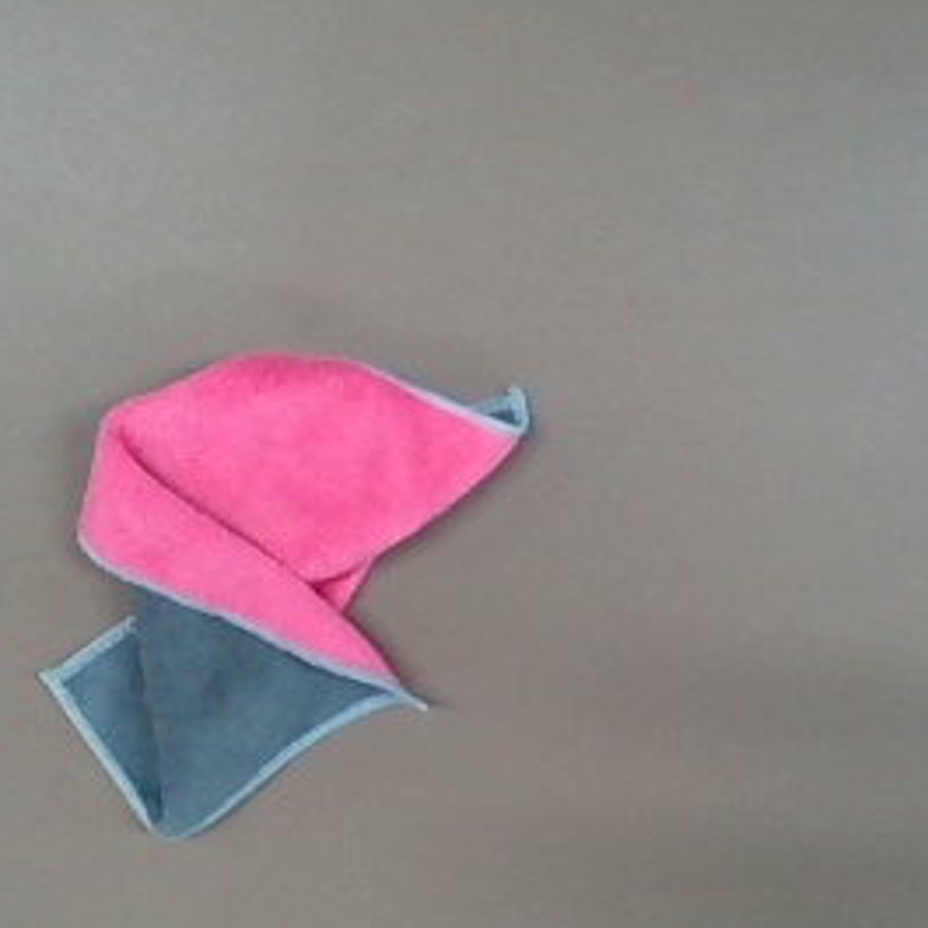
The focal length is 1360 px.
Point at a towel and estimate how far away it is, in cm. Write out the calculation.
Position in the image: (253, 485)
Edges: (226, 813), (328, 359)
Size in pixels = √((328 − 226)² + (813 − 359)²) = 465 px
Real size ≈ 20.3 cm
Depth = focal length × real size / size in pixels = 1360 × 20.3 / 465 = 59.4 cm
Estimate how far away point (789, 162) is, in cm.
55.5
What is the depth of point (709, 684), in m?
0.592
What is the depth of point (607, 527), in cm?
57.9
